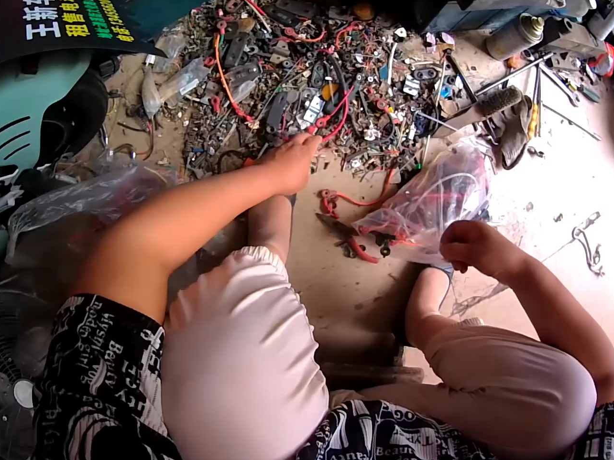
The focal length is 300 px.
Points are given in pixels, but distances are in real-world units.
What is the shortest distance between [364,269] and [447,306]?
0.222 m

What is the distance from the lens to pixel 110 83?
20.08 inches

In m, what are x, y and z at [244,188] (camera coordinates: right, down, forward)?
(-0.073, -0.048, 0.335)

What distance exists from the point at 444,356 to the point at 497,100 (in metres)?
0.491

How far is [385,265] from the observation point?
0.580m

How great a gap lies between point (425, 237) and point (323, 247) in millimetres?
197

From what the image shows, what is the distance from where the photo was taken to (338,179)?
1.807 ft

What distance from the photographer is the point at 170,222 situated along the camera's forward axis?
24.2 centimetres

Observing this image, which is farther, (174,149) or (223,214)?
(174,149)

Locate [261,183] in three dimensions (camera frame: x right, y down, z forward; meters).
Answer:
(-0.056, -0.058, 0.359)

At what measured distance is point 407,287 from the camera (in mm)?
592

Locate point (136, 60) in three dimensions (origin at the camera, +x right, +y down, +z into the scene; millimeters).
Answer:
(-381, -378, 499)

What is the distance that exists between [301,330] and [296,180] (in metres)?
0.242

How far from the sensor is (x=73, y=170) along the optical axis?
40.9 centimetres

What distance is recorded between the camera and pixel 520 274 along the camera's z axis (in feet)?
0.929

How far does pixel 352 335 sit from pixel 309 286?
0.149m

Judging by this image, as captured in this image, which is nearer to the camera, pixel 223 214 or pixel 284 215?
pixel 223 214

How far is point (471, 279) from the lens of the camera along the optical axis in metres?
0.591

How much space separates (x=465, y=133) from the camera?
0.520 metres

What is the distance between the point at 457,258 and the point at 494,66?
0.470 m
